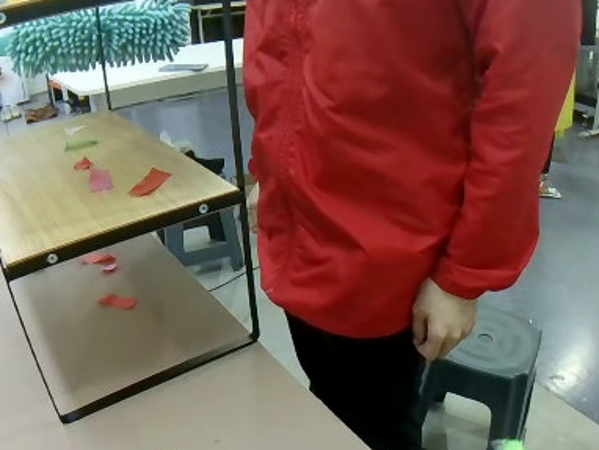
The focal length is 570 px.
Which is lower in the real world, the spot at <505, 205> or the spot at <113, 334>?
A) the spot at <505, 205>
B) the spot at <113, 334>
B) the spot at <113, 334>
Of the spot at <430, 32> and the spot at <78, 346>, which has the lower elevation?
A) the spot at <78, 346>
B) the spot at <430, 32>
A) the spot at <78, 346>
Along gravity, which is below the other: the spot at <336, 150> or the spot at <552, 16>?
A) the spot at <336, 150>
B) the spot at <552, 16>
A) the spot at <336, 150>
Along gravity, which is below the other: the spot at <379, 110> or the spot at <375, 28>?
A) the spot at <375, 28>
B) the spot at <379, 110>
B) the spot at <379, 110>
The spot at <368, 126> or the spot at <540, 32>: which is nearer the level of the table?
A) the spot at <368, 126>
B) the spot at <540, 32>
A) the spot at <368, 126>
